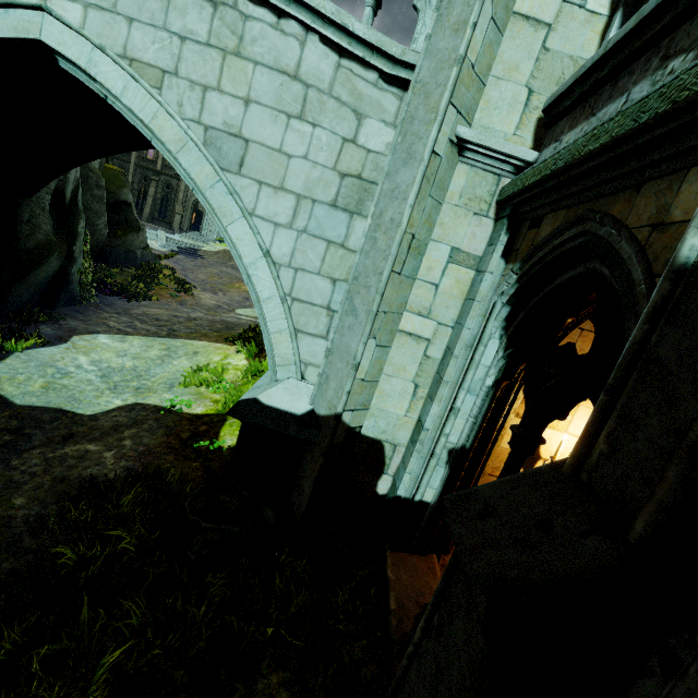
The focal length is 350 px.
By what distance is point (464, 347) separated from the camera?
162 inches

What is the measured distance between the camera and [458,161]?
13.5 feet

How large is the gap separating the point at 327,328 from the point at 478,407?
7.18ft

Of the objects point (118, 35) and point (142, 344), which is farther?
point (142, 344)

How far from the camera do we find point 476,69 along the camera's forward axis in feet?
12.3

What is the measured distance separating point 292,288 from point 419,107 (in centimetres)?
256

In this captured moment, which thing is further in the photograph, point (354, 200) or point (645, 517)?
point (354, 200)

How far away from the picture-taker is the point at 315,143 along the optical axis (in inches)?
172

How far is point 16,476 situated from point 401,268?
5.92 metres

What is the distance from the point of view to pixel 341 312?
442cm

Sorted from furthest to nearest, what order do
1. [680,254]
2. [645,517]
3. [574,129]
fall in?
[574,129]
[680,254]
[645,517]

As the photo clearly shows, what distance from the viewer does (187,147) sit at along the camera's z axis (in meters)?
4.43

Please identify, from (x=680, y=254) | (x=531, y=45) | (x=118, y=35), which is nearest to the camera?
(x=680, y=254)

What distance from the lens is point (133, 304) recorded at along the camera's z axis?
1355cm

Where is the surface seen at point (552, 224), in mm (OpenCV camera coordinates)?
(1824, -1120, 3129)

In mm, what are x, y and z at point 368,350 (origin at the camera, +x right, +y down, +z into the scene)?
(236, 20, 4320)

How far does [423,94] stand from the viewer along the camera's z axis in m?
3.78

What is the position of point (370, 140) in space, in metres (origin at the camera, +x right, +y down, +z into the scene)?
(0.26, -2.59, 4.33)

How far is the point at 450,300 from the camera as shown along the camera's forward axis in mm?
4441

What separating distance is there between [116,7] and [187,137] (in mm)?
1605

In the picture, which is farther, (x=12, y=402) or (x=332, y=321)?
(x=12, y=402)

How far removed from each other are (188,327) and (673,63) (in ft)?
41.3

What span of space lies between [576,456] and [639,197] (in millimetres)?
1698
